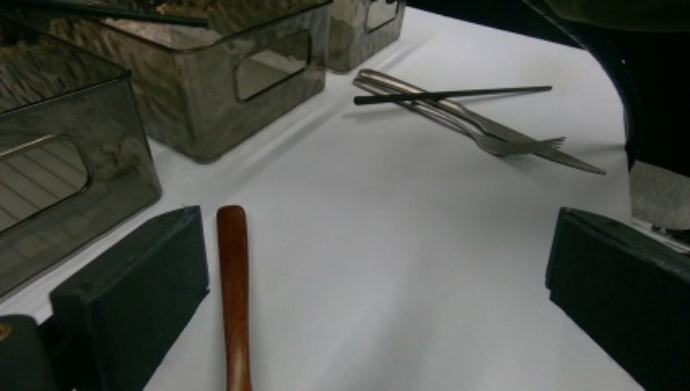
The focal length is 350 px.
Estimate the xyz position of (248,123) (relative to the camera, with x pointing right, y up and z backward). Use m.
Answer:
(-0.069, 0.052, -0.252)

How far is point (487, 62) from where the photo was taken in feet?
1.362

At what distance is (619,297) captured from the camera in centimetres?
6.7

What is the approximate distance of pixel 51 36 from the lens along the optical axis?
0.609 feet

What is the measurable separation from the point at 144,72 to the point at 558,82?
412mm

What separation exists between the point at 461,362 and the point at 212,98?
197 millimetres

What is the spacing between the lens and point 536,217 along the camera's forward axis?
9.22 inches

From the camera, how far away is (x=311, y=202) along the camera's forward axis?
8.76 inches

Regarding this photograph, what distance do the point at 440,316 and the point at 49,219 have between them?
189 millimetres

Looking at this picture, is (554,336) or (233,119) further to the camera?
(233,119)

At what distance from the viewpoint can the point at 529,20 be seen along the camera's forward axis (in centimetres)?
51.9

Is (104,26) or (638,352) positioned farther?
(104,26)

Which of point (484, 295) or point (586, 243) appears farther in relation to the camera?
point (484, 295)

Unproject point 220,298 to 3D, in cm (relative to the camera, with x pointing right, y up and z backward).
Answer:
(-6.0, -5.0, -17.0)

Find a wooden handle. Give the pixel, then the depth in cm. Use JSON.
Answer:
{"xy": [235, 294], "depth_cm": 16.5}

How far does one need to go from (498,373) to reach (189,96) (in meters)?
0.215

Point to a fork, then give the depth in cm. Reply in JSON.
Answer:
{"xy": [497, 145], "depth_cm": 28.3}

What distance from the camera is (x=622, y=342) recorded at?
6.7 cm

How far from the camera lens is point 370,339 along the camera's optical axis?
16.3cm
